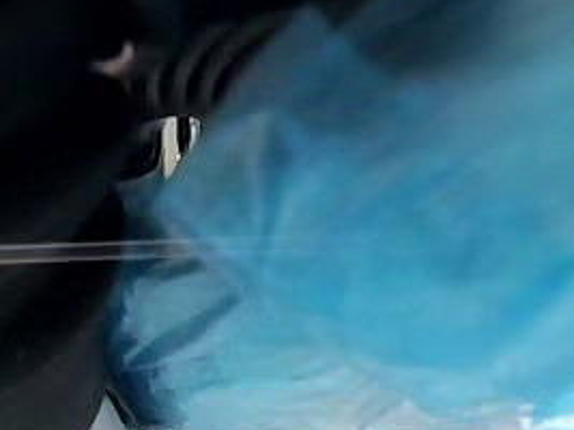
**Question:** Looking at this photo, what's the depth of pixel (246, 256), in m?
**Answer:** 0.062 meters.

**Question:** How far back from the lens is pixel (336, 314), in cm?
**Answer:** 6.3 centimeters.

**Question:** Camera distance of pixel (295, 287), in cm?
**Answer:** 6.2 centimeters.

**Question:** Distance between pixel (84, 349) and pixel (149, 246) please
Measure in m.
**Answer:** 0.012 meters.

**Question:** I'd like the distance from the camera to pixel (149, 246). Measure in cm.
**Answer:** 6.3 centimeters.

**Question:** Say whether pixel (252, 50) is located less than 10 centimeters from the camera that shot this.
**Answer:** Yes.

